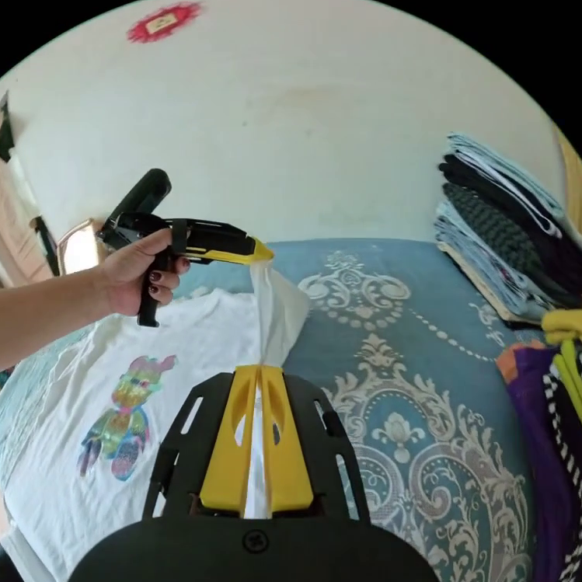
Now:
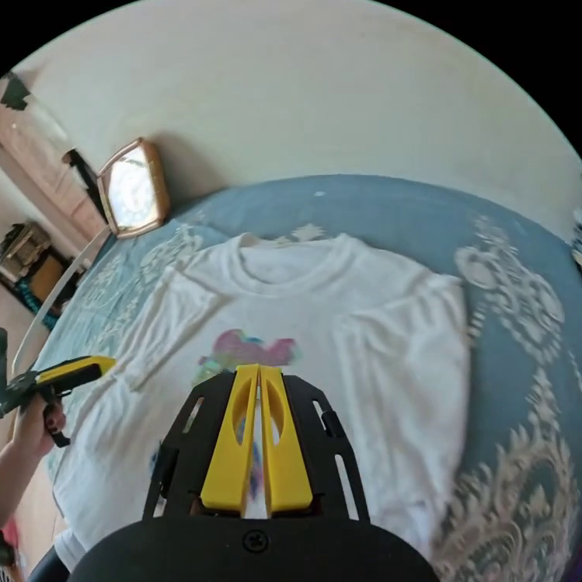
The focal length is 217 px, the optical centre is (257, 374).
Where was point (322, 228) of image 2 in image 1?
[208, 287]
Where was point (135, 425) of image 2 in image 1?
[72, 427]
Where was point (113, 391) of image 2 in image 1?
[59, 410]
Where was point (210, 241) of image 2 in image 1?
hidden
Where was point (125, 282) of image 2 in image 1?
[74, 337]
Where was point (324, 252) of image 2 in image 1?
[203, 301]
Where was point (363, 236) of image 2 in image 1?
[234, 287]
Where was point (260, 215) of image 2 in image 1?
hidden
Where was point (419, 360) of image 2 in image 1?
[250, 349]
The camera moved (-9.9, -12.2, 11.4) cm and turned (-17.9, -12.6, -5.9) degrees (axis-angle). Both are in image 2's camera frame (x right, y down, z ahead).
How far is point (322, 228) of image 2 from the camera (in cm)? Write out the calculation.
Same point in image 1: (208, 287)
Lens distortion: too large to triangulate
Depth by eye ≈ 32.5 cm
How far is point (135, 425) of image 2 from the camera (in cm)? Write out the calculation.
Same point in image 1: (72, 427)
Lens distortion: too large to triangulate
Depth by eye ≈ 29.1 cm
